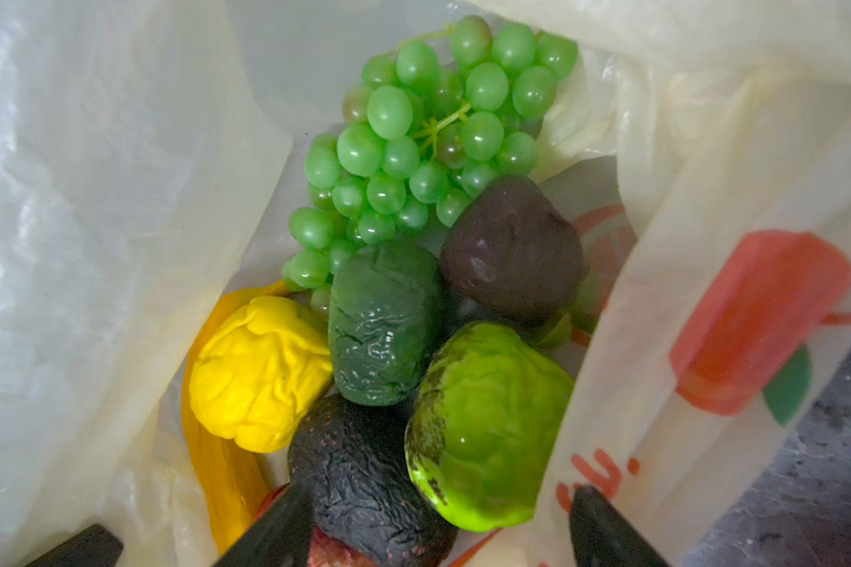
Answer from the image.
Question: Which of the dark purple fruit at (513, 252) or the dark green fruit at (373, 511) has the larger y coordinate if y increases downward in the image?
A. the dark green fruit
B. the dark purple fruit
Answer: A

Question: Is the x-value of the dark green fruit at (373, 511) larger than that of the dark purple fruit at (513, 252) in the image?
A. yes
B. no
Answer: B

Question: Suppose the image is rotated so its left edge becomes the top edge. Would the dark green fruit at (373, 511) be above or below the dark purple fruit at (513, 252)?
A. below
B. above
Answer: B

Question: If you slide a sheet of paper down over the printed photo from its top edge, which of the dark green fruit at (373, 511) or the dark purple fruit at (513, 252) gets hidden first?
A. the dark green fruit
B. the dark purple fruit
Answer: B

